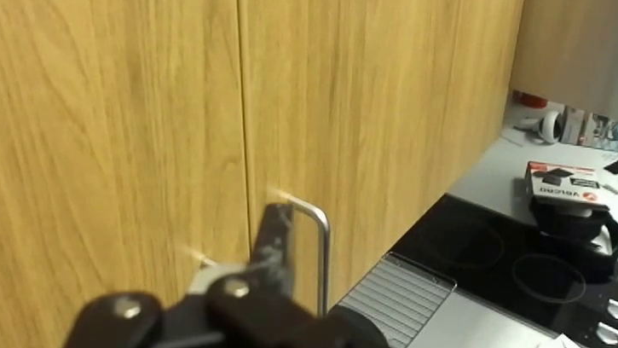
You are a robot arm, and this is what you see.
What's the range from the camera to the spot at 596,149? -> The depth is 66.0 inches.
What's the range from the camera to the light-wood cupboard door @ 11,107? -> The depth is 9.9 inches.
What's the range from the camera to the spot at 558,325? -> The depth is 46.1 inches.
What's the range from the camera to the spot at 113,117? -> The depth is 11.5 inches.
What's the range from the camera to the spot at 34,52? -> The depth is 9.8 inches.
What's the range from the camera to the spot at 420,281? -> The depth is 50.4 inches.
